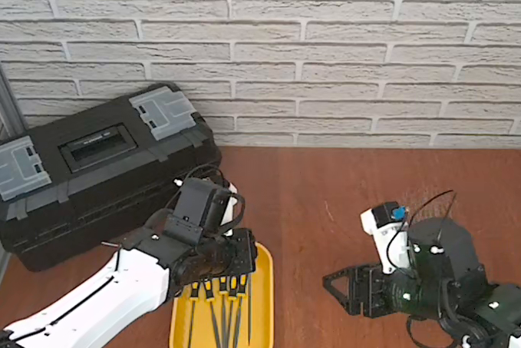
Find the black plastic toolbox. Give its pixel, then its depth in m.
(51, 189), 0.933 m
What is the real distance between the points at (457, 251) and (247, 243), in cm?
29.4
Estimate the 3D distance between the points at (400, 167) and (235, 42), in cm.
44.3
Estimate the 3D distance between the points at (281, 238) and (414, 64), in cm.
44.0
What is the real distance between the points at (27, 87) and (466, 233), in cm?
93.0
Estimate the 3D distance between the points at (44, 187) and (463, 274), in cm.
67.6
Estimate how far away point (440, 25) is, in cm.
104.1
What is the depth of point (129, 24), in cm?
103.6
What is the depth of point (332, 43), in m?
1.06
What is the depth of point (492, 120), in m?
1.21
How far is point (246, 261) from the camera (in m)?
0.78
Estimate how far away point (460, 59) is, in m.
1.10
